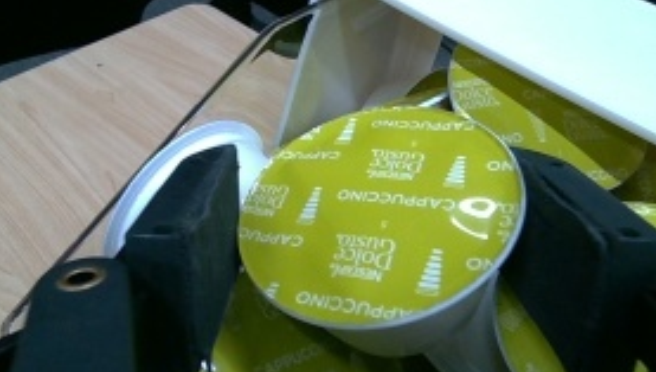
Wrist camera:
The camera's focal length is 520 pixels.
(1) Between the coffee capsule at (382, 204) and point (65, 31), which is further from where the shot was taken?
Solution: point (65, 31)
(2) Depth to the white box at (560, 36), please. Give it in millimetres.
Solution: 125
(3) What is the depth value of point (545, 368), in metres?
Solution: 0.081
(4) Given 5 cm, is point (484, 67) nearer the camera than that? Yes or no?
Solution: No.
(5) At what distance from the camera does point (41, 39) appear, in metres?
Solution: 1.384
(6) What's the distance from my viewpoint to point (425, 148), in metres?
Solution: 0.100
